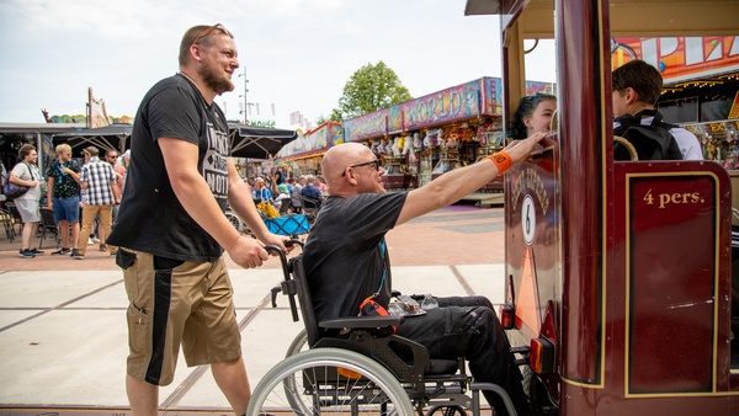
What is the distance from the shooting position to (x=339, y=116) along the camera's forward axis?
44844 millimetres

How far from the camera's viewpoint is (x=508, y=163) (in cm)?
194

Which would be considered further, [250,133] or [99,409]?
[250,133]

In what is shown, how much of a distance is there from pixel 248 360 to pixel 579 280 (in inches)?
94.9

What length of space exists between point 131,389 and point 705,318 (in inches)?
83.7

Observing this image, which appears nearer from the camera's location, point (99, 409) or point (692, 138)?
point (692, 138)

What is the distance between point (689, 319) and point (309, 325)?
4.30ft

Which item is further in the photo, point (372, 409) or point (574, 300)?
point (372, 409)

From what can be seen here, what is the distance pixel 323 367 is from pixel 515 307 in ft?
3.65

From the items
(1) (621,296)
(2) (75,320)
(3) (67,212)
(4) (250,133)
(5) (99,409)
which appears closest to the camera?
(1) (621,296)

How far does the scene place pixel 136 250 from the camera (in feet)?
6.54

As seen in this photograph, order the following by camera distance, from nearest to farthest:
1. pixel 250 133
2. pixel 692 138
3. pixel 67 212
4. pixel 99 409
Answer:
pixel 692 138 → pixel 99 409 → pixel 67 212 → pixel 250 133

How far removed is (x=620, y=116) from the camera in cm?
224

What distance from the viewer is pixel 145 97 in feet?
6.59

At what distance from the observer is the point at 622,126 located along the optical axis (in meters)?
2.16

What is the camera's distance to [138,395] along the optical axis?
6.66 feet

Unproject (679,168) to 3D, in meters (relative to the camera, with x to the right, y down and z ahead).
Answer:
(1.00, -0.13, 1.66)

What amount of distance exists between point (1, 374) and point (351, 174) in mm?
2805

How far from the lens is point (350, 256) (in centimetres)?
195

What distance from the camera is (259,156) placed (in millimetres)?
11953

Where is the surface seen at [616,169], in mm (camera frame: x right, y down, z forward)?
(802, -126, 1657)

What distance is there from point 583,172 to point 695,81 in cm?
573

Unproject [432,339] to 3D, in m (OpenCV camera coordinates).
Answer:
(0.24, 0.50, 1.95)
